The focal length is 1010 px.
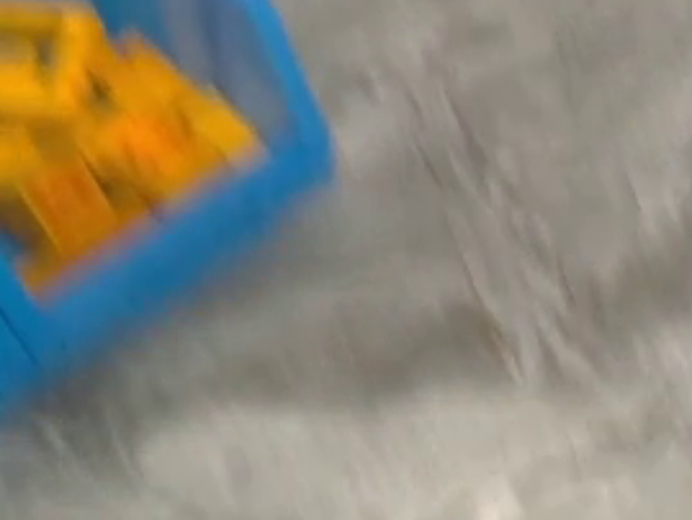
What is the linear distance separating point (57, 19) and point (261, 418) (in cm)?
22.8

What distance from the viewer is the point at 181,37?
482 millimetres

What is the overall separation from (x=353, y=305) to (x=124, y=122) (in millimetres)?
133

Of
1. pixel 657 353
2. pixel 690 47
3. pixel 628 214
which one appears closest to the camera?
pixel 657 353

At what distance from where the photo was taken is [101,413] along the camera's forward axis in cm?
43.5

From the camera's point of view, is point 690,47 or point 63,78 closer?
point 63,78

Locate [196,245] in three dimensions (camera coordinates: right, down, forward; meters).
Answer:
(-0.062, -0.006, 0.428)

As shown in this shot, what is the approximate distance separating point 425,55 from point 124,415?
0.25 m

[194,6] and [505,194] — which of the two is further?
[505,194]

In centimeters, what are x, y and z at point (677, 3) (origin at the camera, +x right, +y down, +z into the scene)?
(18.5, -14.2, 55.6)

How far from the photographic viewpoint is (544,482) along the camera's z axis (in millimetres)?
414

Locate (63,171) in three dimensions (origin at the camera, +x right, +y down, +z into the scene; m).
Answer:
(-0.125, -0.039, 0.457)

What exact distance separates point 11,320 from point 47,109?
0.440 ft

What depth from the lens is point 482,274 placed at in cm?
46.7

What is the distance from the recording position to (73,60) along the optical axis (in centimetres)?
49.1

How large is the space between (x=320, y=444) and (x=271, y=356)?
0.05 m

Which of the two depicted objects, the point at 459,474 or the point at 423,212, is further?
the point at 423,212

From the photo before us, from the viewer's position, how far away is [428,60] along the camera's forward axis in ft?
1.76

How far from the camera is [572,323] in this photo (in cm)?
45.3

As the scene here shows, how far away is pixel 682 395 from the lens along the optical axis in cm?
43.3

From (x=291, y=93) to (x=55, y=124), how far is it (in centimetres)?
13.1

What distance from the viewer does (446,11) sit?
21.86 inches

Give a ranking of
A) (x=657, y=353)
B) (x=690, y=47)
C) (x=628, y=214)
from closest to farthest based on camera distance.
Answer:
(x=657, y=353) → (x=628, y=214) → (x=690, y=47)
